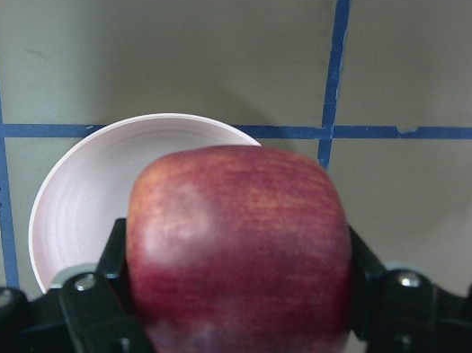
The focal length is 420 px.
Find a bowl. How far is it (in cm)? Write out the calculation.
Position in the image: (83, 195)
Opposite edges: (28, 244), (204, 118)
Span in pixels = √((204 − 28)² + (244 − 118)²) = 216 px
Physical span ≈ 14.9 cm
Depth = focal length × physical span ÷ span in pixels = 420 × 14.9 ÷ 216 = 29.0 cm
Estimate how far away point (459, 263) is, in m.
0.352
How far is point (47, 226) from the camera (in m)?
0.299
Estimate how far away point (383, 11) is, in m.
0.287
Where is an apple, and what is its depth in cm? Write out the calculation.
Position in the image: (239, 251)
Opposite edges: (127, 249), (350, 249)
Span in pixels = 350 − 127 = 223 px
Physical span ≈ 6.5 cm
Depth = focal length × physical span ÷ span in pixels = 420 × 6.5 ÷ 223 = 12.2 cm
